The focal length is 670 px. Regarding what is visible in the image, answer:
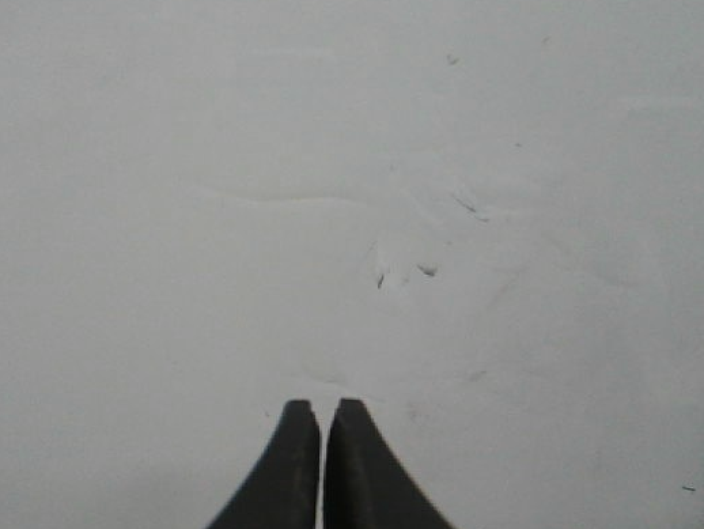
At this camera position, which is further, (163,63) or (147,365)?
(147,365)

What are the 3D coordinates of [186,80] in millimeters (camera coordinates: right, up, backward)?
(-56, 62, -224)

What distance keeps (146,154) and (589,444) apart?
0.199 metres

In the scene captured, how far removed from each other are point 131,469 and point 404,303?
0.123 m

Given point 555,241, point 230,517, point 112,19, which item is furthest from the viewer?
point 555,241

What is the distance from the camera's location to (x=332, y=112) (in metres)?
0.229

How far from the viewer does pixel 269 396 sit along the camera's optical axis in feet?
0.830

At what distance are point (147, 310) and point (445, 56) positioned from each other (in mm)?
138

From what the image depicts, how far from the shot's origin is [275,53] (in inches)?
8.87

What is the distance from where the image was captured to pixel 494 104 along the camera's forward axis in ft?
0.761

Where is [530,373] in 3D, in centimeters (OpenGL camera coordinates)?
(6.7, -4.1, -25.8)

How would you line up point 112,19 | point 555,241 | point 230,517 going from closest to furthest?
1. point 230,517
2. point 112,19
3. point 555,241

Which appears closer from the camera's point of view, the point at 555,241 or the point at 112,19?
the point at 112,19

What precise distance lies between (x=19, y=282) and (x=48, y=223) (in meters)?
0.024

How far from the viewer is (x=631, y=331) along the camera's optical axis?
0.838 ft

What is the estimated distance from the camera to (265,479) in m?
0.085

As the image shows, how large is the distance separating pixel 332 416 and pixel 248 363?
15.0 cm

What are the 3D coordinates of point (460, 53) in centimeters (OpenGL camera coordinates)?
(3.6, 7.1, -22.8)

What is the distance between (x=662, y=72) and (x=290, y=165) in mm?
130

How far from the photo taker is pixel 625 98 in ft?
0.769

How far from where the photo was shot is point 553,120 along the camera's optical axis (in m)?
0.234

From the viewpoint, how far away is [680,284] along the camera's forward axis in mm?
252

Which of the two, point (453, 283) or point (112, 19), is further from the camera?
point (453, 283)
